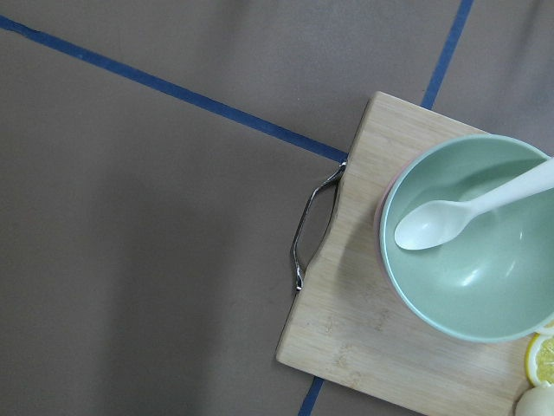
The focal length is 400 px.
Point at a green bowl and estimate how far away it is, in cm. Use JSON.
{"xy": [481, 286], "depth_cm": 30.2}
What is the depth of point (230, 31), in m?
0.337
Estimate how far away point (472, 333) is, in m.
0.264
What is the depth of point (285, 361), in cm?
33.1
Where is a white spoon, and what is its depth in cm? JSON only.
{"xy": [435, 223], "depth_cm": 29.8}
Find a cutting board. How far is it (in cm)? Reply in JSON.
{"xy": [351, 334], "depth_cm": 33.2}
